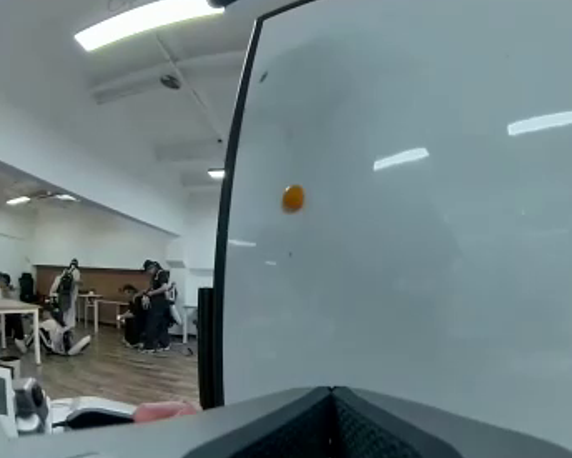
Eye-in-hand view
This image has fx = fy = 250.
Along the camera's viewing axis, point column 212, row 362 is 0.339 metres out.
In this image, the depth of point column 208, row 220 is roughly 4.865 metres.
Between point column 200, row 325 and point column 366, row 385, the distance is 0.247 metres.
